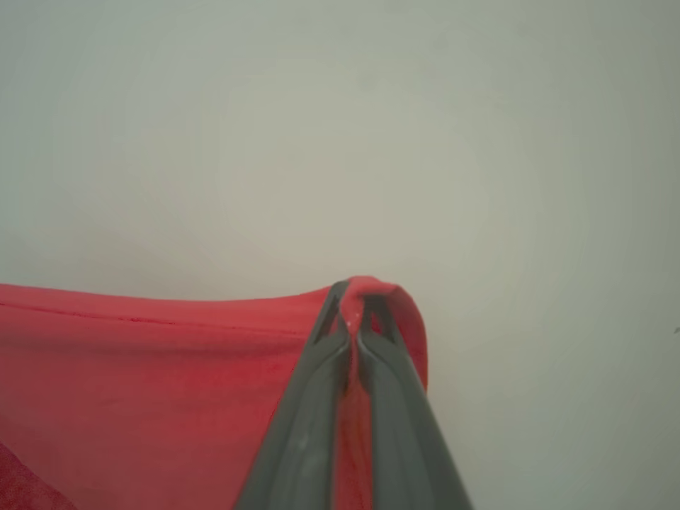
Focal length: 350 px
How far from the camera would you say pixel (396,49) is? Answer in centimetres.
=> 30.6
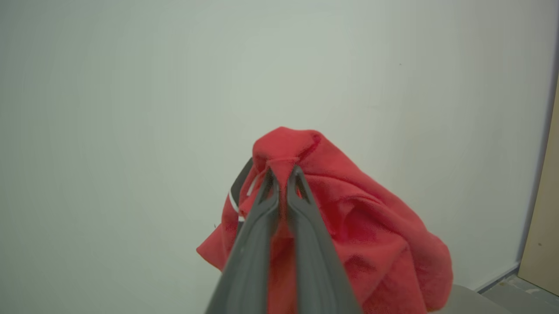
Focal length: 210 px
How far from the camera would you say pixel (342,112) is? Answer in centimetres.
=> 54.5
